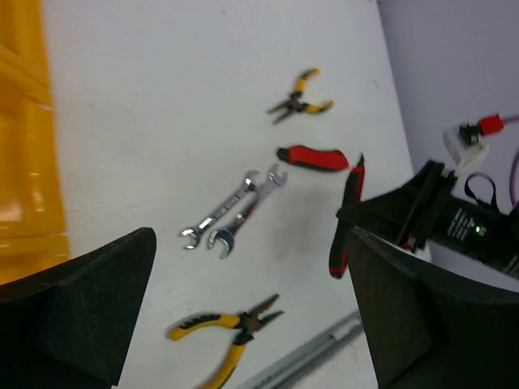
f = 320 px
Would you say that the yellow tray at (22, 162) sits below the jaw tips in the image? No.
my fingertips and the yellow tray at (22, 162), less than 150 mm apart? no
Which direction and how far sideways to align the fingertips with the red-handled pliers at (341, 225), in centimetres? The horizontal offset in the image from the tool tip to the red-handled pliers at (341, 225) is 9.7 cm right.
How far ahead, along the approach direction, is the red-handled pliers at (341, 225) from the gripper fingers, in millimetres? The forward offset of the red-handled pliers at (341, 225) from the gripper's fingertips along the tool axis is 122 mm.
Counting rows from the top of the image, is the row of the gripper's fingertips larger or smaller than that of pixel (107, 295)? The row number is smaller for the gripper's fingertips.
